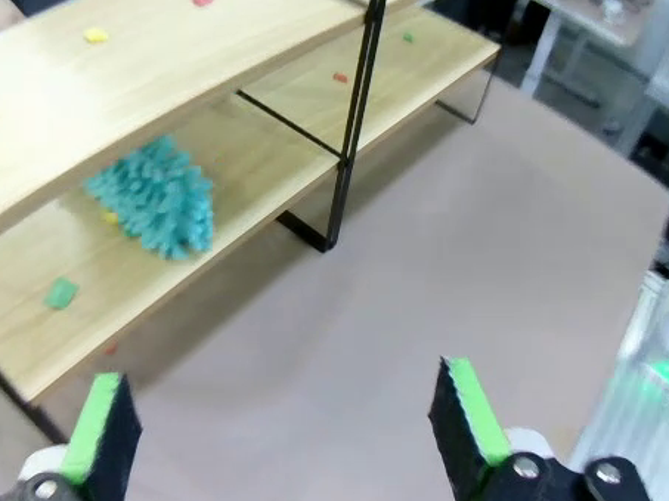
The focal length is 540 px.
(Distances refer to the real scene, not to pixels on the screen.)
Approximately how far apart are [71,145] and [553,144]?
2.814 feet

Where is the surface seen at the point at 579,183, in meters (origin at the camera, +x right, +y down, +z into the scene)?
(0.430, -0.113, 0.867)

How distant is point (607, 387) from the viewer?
78.8 cm

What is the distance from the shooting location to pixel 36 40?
35.7 centimetres

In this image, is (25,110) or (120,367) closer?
(25,110)

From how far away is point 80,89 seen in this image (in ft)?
1.062

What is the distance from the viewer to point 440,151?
0.859 meters

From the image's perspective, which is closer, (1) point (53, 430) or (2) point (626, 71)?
(1) point (53, 430)

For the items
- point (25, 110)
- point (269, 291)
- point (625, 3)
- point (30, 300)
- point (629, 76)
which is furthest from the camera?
point (629, 76)

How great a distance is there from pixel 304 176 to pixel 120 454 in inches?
17.91

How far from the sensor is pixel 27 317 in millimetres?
407

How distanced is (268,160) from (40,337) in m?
0.293

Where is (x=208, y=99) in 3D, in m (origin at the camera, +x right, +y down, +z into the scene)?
(-0.083, -0.102, 0.345)

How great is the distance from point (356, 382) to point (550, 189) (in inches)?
19.21

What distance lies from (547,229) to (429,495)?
1.479 feet

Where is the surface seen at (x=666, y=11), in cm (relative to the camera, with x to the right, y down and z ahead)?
(209.4, -144.9, 264.1)

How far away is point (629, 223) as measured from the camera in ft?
2.717

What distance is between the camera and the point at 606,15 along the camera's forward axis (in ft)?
5.423

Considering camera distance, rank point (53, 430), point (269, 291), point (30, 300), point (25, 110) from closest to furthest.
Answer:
point (25, 110) → point (30, 300) → point (53, 430) → point (269, 291)

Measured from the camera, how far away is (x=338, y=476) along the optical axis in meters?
0.522

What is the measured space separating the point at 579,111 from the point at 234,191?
2.573 m

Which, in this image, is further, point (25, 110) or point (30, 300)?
point (30, 300)

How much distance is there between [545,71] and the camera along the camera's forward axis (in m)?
2.784
